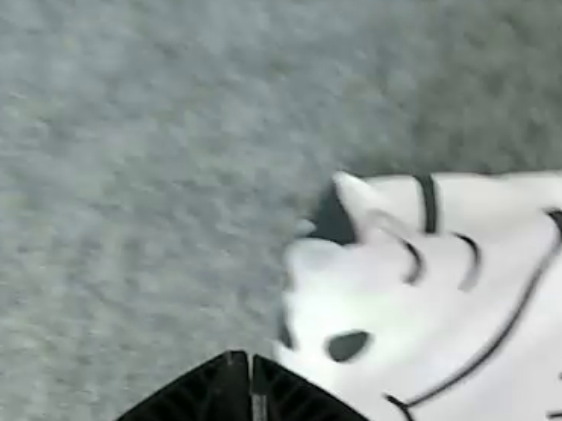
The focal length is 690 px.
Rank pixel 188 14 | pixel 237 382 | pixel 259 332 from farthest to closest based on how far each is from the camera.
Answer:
pixel 259 332, pixel 188 14, pixel 237 382

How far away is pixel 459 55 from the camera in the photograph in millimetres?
175

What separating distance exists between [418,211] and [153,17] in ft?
0.274

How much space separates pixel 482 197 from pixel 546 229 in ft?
0.060

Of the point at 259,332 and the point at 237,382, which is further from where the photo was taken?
the point at 259,332

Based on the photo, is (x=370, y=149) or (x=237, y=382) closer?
(x=237, y=382)

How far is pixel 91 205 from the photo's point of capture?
0.605 ft

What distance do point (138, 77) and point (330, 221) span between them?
62mm

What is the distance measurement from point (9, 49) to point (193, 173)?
5.3 cm

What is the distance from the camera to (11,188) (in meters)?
0.183

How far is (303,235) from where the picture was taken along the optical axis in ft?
0.620

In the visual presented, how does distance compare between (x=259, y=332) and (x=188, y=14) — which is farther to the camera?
(x=259, y=332)

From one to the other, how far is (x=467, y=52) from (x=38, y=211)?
118 millimetres

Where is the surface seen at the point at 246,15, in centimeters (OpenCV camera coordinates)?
(-0.8, -4.7, 17.0)

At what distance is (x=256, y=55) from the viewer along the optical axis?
0.568ft

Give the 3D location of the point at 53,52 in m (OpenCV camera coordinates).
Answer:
(-0.056, -0.039, 0.172)

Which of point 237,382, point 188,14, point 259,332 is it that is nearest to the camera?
point 237,382

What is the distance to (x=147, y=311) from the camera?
0.639ft

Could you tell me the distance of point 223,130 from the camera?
179 mm

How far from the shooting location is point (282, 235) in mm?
189

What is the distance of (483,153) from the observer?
18.3 centimetres

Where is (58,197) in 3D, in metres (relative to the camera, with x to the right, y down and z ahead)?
(-0.059, -0.003, 0.184)

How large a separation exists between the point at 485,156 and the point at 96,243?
10.7 cm
